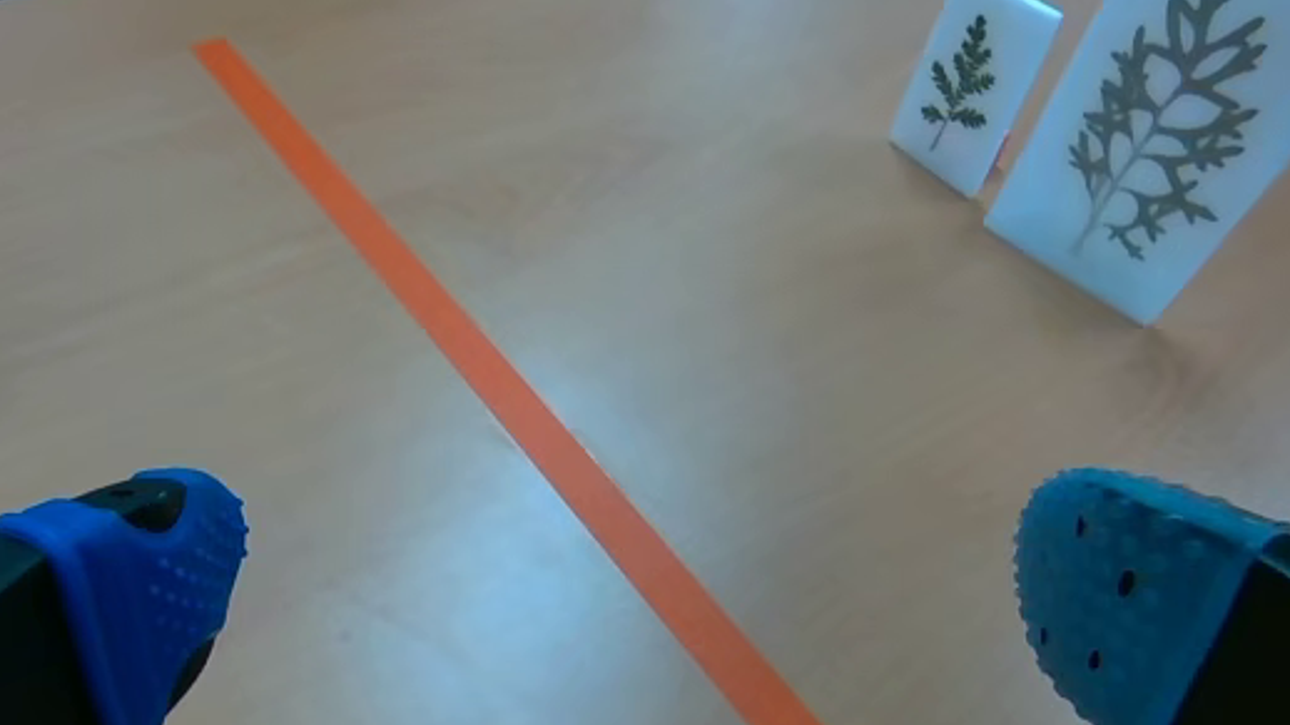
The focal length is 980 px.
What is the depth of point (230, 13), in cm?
51.3
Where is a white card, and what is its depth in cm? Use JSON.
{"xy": [1201, 80], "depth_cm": 36.9}
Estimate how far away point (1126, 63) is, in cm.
38.6
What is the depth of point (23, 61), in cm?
47.9
